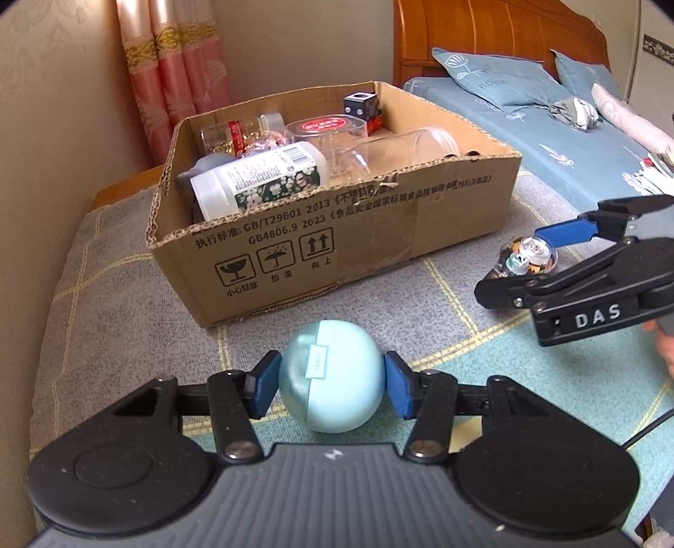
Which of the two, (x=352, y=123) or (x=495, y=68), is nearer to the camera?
(x=352, y=123)

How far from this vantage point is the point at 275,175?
17.6 cm

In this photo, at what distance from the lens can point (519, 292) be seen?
14.3cm

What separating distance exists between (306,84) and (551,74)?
131.9 centimetres

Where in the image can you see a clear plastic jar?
[399,152]

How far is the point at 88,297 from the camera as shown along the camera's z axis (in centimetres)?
21.6

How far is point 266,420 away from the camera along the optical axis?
15.8cm

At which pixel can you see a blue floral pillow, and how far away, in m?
[497,79], 0.882 m

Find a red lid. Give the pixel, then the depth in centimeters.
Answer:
(324,126), 26.5 centimeters

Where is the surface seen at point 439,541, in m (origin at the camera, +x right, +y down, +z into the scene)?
(0.017, 0.041, 0.035)

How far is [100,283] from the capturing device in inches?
8.86

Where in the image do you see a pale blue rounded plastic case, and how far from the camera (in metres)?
[331, 375], 0.135 metres

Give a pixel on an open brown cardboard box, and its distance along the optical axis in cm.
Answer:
(379,235), 19.1 cm

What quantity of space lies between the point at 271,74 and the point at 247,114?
3.362 feet

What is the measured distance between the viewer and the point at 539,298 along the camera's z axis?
0.12 meters

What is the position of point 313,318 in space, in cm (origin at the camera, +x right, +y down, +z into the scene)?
(-1.3, 2.2, 20.1)

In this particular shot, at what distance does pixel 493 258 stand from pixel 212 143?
0.962 ft

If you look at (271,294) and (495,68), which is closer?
(271,294)

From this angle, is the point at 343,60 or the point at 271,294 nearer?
the point at 271,294

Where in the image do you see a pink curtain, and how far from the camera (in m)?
[169,71], 0.459 m

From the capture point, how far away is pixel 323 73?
113.7 centimetres

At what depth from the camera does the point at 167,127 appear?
543 millimetres

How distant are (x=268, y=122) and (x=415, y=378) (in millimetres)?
307
